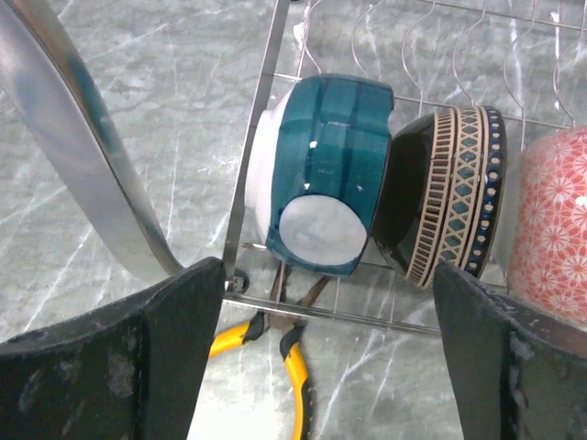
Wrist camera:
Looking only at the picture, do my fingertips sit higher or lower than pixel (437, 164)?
lower
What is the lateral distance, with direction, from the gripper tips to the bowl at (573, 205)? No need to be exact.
116 millimetres right
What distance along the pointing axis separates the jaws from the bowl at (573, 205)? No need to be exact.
45 millimetres
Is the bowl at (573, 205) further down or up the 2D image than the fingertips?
up
